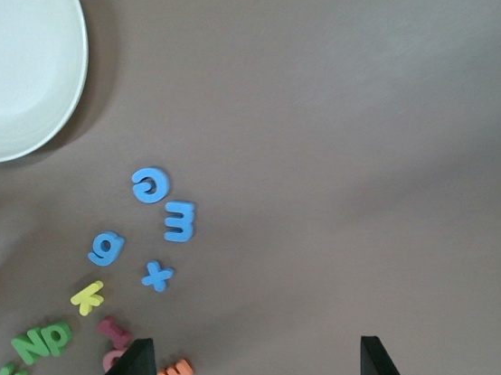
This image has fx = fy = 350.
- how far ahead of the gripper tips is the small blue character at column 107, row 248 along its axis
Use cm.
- 16.8 centimeters
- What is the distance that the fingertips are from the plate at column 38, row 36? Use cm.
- 31.4 centimeters
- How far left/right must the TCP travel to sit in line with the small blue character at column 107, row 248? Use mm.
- left 151 millimeters
